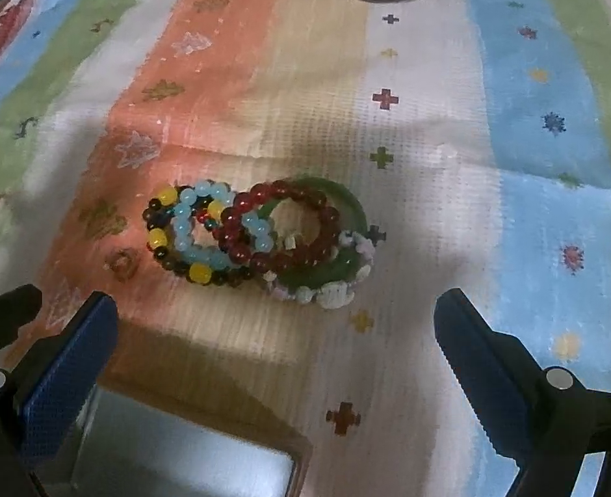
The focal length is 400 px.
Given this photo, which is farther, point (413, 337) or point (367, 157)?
point (367, 157)

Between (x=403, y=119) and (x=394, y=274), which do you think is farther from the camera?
(x=403, y=119)

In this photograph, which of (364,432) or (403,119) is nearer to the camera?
(364,432)

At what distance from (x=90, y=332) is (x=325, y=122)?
237 millimetres

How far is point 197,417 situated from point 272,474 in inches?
2.24

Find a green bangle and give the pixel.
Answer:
[337,270]

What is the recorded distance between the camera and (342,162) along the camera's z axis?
0.896ft

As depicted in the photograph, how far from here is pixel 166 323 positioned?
24.0cm

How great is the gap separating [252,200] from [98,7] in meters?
0.38

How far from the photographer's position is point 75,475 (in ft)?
0.66

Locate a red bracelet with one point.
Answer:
(284, 232)

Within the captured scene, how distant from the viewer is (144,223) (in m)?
0.27

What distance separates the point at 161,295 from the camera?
0.810 feet

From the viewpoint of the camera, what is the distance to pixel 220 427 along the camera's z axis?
17.9cm

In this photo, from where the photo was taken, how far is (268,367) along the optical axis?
228 millimetres

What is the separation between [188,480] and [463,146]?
283 millimetres

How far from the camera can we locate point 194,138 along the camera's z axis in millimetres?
293

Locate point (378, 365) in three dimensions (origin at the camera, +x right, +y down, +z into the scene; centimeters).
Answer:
(4.2, 6.8, 22.2)

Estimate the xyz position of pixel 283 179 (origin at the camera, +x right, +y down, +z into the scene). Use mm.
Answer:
(-15, -47, 273)
